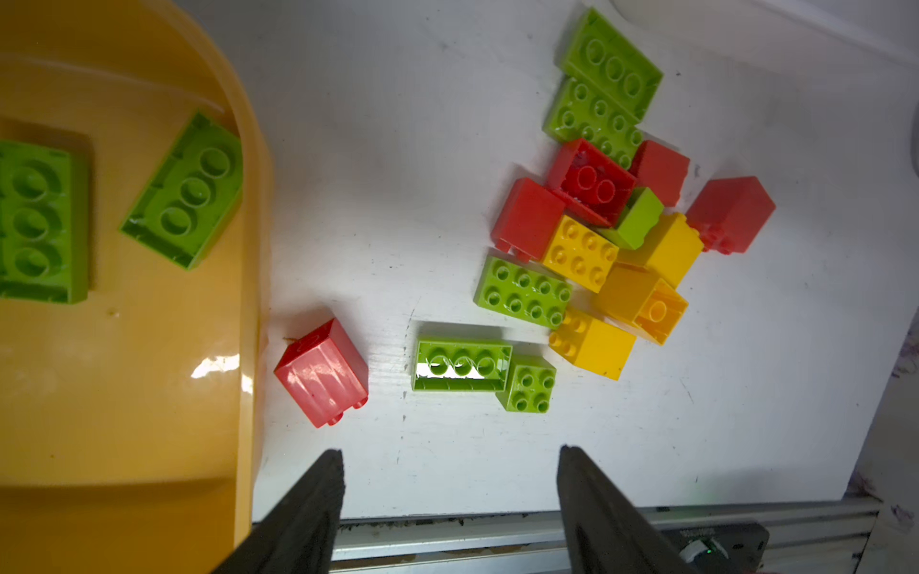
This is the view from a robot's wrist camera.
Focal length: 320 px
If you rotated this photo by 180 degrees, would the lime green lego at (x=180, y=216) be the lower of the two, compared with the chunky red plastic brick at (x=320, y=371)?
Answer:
Yes
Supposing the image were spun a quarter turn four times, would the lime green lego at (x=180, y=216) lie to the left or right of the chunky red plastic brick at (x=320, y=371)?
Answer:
Left
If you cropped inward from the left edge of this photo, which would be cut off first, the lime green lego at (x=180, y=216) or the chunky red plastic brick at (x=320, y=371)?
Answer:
The lime green lego
